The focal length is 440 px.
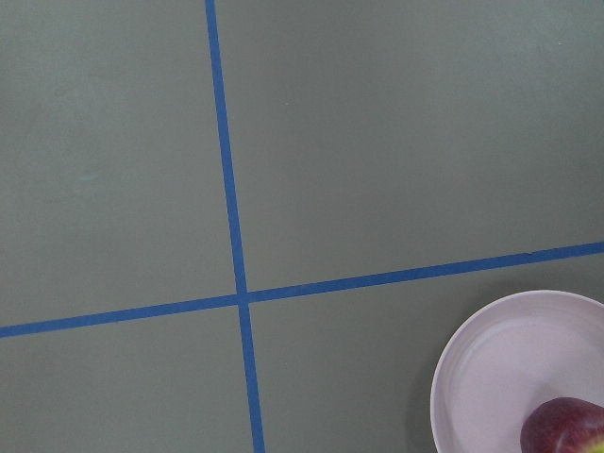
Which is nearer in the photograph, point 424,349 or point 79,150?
point 424,349

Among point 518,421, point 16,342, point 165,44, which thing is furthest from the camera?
point 165,44

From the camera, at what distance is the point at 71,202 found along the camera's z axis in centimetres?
43.9

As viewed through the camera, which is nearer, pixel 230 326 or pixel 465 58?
pixel 230 326

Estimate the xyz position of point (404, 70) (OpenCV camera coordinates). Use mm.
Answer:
(103, -159, 439)

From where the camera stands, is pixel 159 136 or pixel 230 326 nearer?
pixel 230 326

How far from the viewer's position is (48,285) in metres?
0.427

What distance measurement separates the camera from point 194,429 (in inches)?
15.67

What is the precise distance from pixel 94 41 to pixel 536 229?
0.486 meters

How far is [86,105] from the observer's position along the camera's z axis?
45.5 cm

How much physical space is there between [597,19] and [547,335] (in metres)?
0.318

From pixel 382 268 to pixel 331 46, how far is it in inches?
9.10

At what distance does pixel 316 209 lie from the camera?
16.65 inches

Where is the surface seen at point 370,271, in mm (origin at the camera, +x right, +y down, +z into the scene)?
(64, 40, 411)

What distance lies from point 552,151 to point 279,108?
0.267m

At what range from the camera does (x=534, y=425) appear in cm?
34.7

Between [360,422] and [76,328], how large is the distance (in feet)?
0.917

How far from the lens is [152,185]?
436mm

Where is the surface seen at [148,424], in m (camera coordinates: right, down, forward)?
(-0.141, 0.180, 0.401)

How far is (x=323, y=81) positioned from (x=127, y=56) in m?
0.208

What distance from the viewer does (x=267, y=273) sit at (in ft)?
1.367

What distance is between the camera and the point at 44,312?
0.423 metres

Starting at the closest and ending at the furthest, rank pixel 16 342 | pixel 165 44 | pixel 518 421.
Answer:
pixel 518 421
pixel 16 342
pixel 165 44
